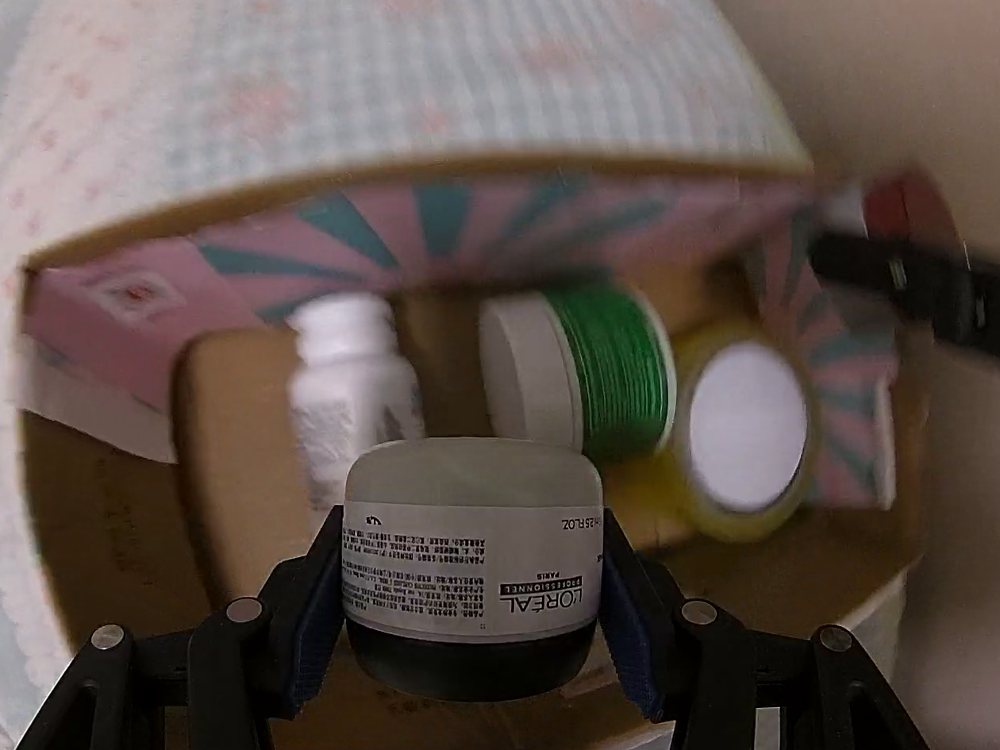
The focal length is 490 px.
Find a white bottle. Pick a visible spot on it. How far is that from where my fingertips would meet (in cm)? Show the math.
Where the fingertips would meet: at (470, 530), depth ≈ 13.1 cm
White bottle: at (355, 394), depth ≈ 15.6 cm
Ahead = object depth - fingertip depth = 15.6 - 13.1 = 2.5 cm
Right of the fingertips ≈ -3.7 cm
Down from the fingertips ≈ -3.8 cm
Total distance = sqrt(ahead^2 + right^2 + down^2) = sqrt(2.5^2 + (-3.7)^2 + (-3.8)^2) = 5.9 cm
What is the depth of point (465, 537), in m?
0.082
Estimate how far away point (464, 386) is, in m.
0.196
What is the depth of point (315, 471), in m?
0.151
